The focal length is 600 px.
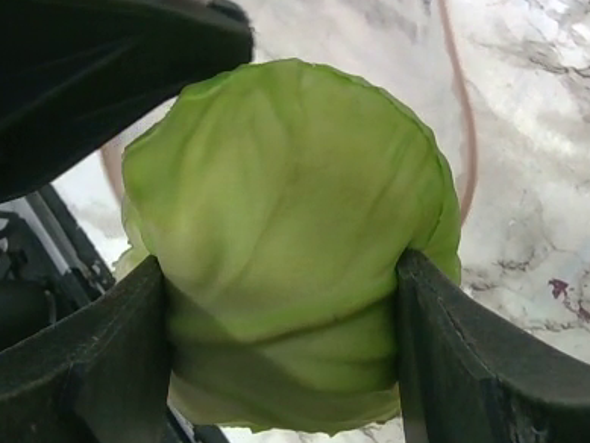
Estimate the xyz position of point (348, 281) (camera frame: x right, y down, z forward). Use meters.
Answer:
(0.011, 0.012, 0.124)

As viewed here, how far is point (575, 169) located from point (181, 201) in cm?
22.8

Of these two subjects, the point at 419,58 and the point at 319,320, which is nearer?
the point at 319,320

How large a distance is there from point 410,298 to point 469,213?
204 mm

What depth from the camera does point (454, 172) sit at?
321mm

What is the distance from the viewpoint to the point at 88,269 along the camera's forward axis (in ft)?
1.60

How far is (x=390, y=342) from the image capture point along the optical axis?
13.0cm

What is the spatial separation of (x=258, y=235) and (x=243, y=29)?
0.216 feet

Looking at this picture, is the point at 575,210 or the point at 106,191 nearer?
the point at 575,210

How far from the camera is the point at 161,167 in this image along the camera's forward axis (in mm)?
134

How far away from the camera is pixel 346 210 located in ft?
0.41

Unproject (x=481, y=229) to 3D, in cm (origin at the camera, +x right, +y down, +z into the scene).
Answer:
(9.8, 0.4, 31.0)

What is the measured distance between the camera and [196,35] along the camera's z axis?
0.15m

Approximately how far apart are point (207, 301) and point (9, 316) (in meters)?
0.39

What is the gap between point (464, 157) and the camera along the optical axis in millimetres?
318

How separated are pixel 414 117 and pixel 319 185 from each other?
36 mm

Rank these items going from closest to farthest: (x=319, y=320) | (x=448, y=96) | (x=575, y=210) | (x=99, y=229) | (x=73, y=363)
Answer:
(x=73, y=363)
(x=319, y=320)
(x=575, y=210)
(x=448, y=96)
(x=99, y=229)

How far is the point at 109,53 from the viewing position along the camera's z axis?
138 millimetres

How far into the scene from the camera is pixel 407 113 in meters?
0.14

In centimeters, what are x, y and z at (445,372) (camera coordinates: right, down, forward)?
(2.4, 2.4, 9.4)

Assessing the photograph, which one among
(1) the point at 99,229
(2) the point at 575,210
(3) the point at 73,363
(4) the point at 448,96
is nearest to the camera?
(3) the point at 73,363

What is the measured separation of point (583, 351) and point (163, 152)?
0.757ft

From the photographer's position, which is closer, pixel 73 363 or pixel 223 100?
pixel 73 363
